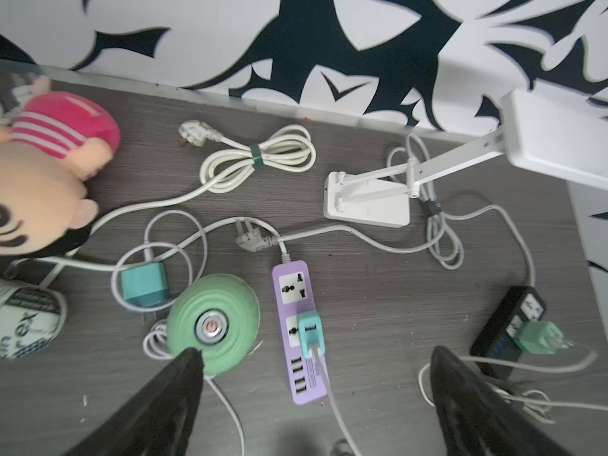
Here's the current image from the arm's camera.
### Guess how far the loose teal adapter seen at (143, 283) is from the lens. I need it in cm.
Approx. 30.6 centimeters.

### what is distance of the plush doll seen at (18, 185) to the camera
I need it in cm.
Approx. 24.4 centimeters.

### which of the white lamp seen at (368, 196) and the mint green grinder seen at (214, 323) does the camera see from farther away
The white lamp.

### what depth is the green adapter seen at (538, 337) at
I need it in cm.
Approx. 36.6 centimeters.

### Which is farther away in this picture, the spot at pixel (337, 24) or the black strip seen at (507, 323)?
The black strip seen at (507, 323).

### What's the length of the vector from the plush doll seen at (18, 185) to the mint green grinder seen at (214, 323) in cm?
Approx. 22.2 centimeters.

